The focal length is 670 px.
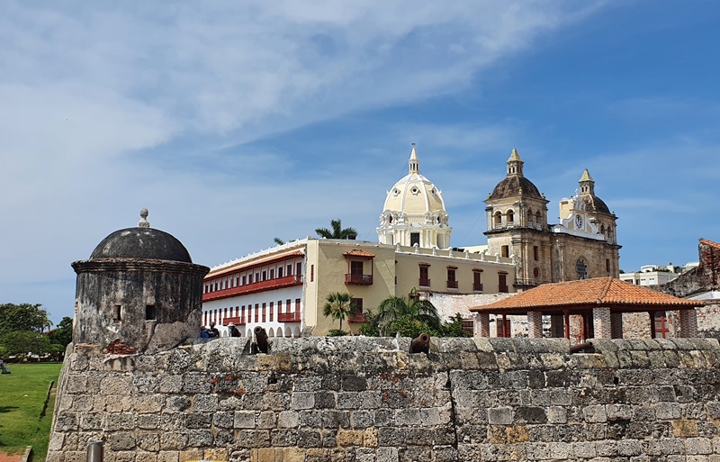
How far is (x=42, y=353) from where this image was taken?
153 feet

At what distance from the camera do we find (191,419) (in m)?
6.48

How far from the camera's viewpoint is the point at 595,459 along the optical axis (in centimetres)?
711

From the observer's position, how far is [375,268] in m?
47.4

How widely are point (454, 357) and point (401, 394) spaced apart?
699 mm

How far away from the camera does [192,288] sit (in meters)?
7.15

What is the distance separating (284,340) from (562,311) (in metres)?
21.4

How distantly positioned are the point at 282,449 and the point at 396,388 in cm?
128

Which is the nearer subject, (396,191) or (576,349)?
(576,349)

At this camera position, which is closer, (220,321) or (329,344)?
(329,344)

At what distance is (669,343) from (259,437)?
4.74m

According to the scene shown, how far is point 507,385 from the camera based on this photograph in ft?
23.1

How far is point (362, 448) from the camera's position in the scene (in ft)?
21.9

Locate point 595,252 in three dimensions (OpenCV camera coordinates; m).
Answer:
(23.64, 2.17, 67.25)

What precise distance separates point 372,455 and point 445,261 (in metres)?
46.6

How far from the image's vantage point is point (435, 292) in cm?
5119

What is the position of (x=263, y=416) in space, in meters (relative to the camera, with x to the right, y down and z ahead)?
(-0.95, 1.82, 6.55)

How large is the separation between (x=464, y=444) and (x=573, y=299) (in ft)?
65.5

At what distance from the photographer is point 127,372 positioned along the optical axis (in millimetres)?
6531

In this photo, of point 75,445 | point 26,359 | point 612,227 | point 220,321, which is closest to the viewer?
point 75,445

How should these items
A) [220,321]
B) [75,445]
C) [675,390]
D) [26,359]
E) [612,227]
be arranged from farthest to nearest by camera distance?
1. [612,227]
2. [220,321]
3. [26,359]
4. [675,390]
5. [75,445]

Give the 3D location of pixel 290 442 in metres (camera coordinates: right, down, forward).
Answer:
(-0.68, 2.06, 6.54)
